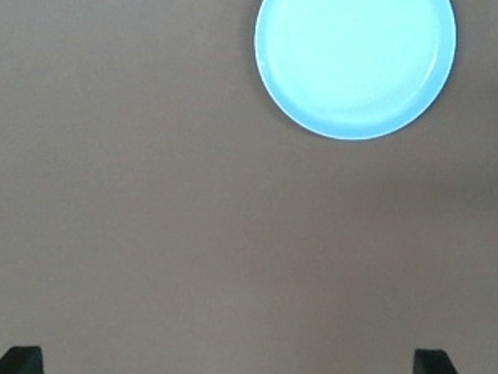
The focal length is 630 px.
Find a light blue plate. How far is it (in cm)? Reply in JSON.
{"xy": [356, 23], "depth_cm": 59.1}
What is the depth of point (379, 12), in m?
0.59
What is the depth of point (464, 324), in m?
0.65
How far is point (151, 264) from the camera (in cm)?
66.4
